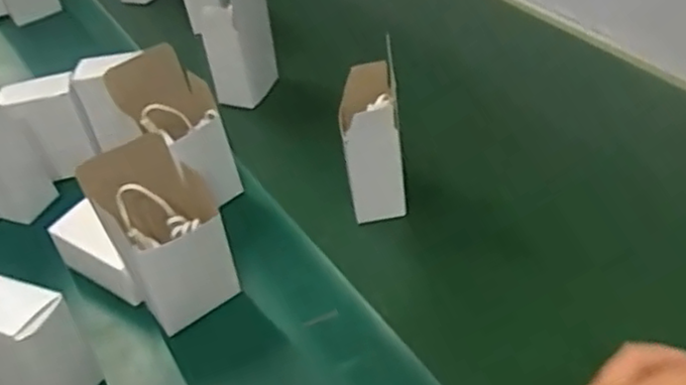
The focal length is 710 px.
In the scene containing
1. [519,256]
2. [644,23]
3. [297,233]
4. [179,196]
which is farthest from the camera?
[644,23]

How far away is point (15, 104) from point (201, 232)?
10.20 inches

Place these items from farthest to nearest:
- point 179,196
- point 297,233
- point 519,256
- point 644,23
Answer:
point 644,23, point 519,256, point 297,233, point 179,196

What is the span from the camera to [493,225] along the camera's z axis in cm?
68.3

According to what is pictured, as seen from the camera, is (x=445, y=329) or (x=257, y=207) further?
(x=445, y=329)

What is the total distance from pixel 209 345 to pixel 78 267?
0.456 ft

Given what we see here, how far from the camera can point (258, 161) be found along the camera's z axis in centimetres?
73.1

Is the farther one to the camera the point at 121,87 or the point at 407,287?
the point at 407,287

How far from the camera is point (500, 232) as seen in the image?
683 mm

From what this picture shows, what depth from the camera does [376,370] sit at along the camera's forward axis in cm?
47.6

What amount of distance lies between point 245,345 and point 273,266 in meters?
0.083

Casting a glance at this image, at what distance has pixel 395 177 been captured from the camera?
1.922 feet

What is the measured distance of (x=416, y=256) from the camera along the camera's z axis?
694 mm

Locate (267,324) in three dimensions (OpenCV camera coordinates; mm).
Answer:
(-56, 98, 526)

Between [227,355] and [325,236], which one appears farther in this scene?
[325,236]

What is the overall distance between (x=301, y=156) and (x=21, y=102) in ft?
0.867

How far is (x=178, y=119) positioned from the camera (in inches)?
22.84

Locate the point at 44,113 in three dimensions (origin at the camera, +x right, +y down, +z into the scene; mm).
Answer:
(-267, -71, 631)

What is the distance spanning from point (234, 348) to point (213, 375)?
25mm

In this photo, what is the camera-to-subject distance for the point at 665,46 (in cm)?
96.6

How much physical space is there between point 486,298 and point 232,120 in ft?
1.061

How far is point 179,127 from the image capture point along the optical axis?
0.589m

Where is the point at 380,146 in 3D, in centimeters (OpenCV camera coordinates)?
(3.0, -3.7, 56.5)
